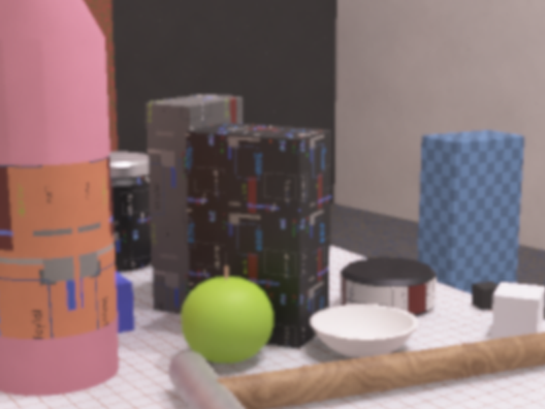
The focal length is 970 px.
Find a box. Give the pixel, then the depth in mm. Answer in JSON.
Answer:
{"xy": [262, 218], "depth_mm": 734}

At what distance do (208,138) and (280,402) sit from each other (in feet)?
0.72

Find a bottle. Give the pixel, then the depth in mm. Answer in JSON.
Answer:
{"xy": [39, 171], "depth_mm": 634}

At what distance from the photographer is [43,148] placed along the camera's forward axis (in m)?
0.63

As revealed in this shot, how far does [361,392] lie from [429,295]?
19.7cm

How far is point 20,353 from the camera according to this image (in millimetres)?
659

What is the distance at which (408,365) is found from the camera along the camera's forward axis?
64.9 centimetres

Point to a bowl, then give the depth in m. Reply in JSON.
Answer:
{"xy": [363, 326], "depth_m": 0.766}

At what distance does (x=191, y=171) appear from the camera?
75.4cm

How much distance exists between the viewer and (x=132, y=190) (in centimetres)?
94.9

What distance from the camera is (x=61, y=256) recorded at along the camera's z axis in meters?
0.65

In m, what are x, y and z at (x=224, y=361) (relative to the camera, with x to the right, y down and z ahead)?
(-0.034, 0.113, 0.701)

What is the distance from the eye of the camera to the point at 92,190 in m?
0.66

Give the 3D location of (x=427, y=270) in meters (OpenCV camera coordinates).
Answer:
(0.135, 0.058, 0.832)

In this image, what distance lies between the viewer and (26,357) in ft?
2.16

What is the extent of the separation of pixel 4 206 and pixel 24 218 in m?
0.01

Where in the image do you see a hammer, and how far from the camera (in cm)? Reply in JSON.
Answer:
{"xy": [342, 380], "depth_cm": 63.3}
